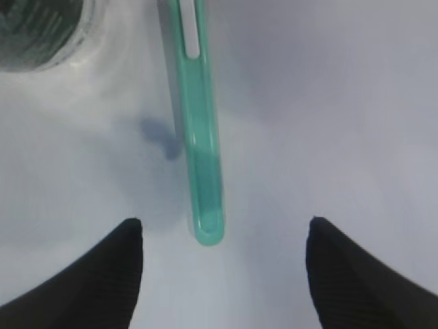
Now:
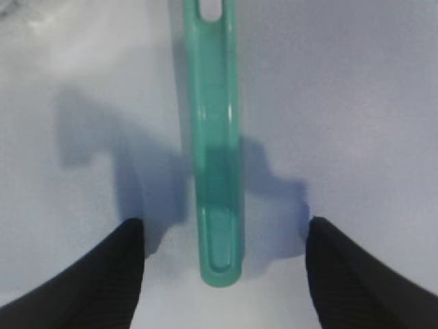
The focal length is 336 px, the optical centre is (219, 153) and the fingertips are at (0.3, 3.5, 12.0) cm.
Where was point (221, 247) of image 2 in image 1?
[209, 213]
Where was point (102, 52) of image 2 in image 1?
[120, 81]
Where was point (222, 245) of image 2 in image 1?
[209, 211]
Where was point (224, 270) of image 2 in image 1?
[212, 230]
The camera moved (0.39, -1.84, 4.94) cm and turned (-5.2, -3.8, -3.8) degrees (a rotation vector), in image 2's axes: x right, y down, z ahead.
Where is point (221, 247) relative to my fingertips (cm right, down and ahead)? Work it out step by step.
Match in image 1: (209, 213)
Lens distortion: small
Corrected for the turn = (209, 213) rotated by (5.2, 3.8, 3.8) degrees = (228, 182)
Parallax in y = 182 − 247 = -65 px
Pixels from centre = 182 − 153 = 29 px
Depth = (focal length × move down − pixels from centre × move ahead) ÷ parallax = (336 × (-1.84) − 29 × 4.94) ÷ (-65) = (-618.24 − 143.26) ÷ (-65) = -761.5 ÷ (-65) = 11.7 cm
Right of the camera = (x − centre x) × depth ÷ focal length = (221 − 219) × 11.7 ÷ 336 = 0.1 cm
Down from the camera = (y − centre y) × depth ÷ focal length = (247 − 153) × 11.7 ÷ 336 = 3.3 cm
Offset = (right, down, depth) − fingertips = (0.1, 3.3, 11.7) − (0.3, 3.5, 12.0) = (-0.2, -0.2, -0.3) cm
If I closed now, would that point be between the fingertips? yes
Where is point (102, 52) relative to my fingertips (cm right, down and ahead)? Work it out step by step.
Match in image 1: (120, 81)
Lens distortion: small
Corrected for the turn = (120, 81) rotated by (5.2, 3.8, 3.8) degrees = (148, 44)
Parallax in x = 148 − 102 = 46 px
Pixels from centre = 148 − 219 = -71 px
Depth = (focal length × move right − pixels from centre × move ahead) ÷ parallax = (336 × 0.39 − (-71) × 4.94) ÷ 46 = (131.04 − (-350.74)) ÷ 46 = 481.78 ÷ 46 = 10.5 cm
Right of the camera = (x − centre x) × depth ÷ focal length = (102 − 219) × 10.5 ÷ 336 = -3.7 cm
Down from the camera = (y − centre y) × depth ÷ focal length = (52 − 153) × 10.5 ÷ 336 = -3.2 cm
Offset = (right, down, depth) − fingertips = (-3.7, -3.2, 10.5) − (0.3, 3.5, 12.0) = (-4.0, -6.7, -1.5) cm
If I closed now, would that point be between the fingertips? no
